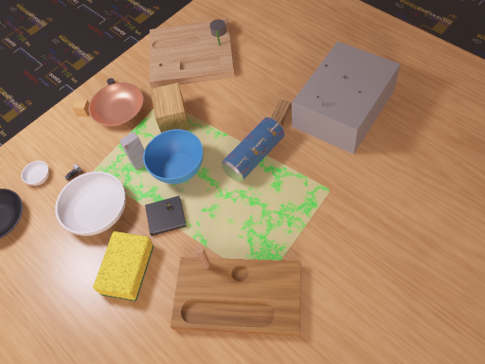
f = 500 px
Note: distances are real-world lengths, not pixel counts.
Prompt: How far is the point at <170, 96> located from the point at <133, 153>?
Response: Roughly 6 inches.

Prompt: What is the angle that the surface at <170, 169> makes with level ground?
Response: Roughly 0°.

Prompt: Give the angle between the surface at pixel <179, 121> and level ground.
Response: Roughly 90°.

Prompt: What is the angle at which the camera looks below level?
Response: Roughly 58°.

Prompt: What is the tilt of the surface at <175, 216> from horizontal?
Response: Roughly 0°.

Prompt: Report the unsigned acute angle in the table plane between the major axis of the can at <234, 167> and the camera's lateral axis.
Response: Roughly 50°.

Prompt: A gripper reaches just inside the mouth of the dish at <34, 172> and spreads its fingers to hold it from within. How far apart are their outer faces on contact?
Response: Roughly 2 inches.

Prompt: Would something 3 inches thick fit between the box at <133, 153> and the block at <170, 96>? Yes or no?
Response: No.

